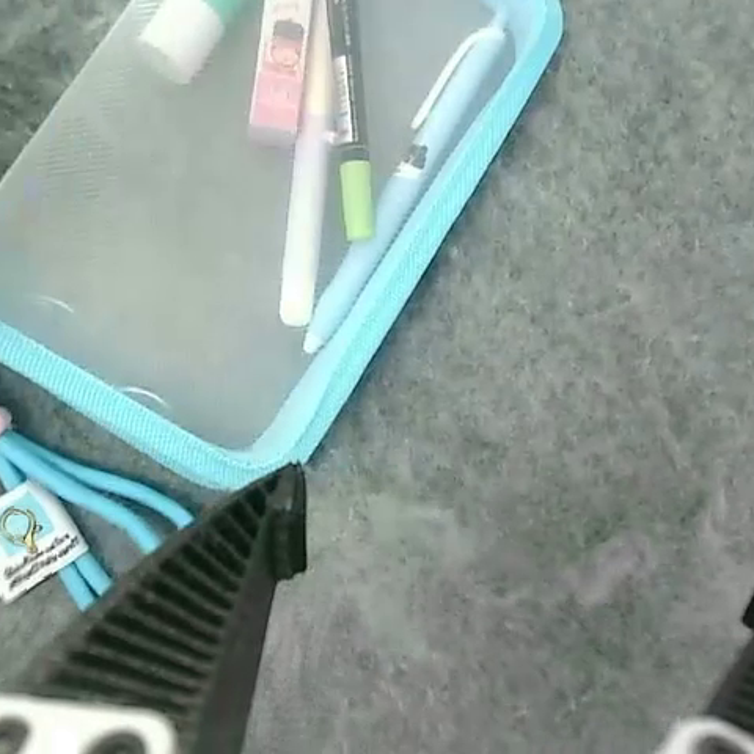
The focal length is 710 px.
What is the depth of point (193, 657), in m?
0.087
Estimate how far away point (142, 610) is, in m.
0.092
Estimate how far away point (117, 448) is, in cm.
23.1
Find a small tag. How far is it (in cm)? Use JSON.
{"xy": [24, 538], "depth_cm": 22.5}
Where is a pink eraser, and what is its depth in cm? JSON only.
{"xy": [280, 71], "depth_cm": 24.5}
